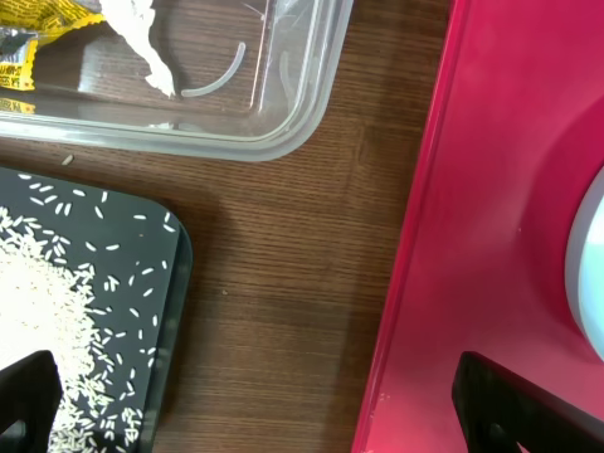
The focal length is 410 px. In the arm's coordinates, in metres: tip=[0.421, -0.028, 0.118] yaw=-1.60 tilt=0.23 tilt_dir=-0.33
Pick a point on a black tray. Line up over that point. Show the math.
Black tray: at (151, 238)
Spot straight below the gripper: (241, 235)
Error right in the image ≈ -0.047 m
Error up in the image ≈ 0.000 m
Image right, in the arm's axes = (cos(yaw), sin(yaw)) = (cos(-1.60), sin(-1.60)) = (-0.029, -1.000)
Image up, in the arm's axes = (-sin(yaw), cos(yaw)) = (1.000, -0.029)
Move = error right · image right + error up · image up = -0.047 · (-0.029, -1.000) + 0.000 · (1.000, -0.029) = (0.001, 0.047) m
Goal = tip + move = (0.421, -0.028) + (0.001, 0.047) = (0.422, 0.019) m
Distance to move = √(0.001² + 0.047²) = 0.047 m
Already lined up (within 0.02 m)? 0.047 ≥ 0.02, so no
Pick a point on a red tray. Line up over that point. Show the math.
Red tray: at (549, 86)
Spot straight below the gripper: (241, 235)
Error right in the image ≈ 0.161 m
Error up in the image ≈ 0.081 m
Image right, in the arm's axes = (cos(yaw), sin(yaw)) = (cos(-1.60), sin(-1.60)) = (-0.029, -1.000)
Image up, in the arm's axes = (-sin(yaw), cos(yaw)) = (1.000, -0.029)
Move = error right · image right + error up · image up = 0.161 · (-0.029, -1.000) + 0.081 · (1.000, -0.029) = (0.076, -0.163) m
Goal = tip + move = (0.421, -0.028) + (0.076, -0.163) = (0.497, -0.191) m
Distance to move = √(0.076² + (-0.163)²) = 0.180 m
Already lined up (within 0.02 m)? 0.180 ≥ 0.02, so no
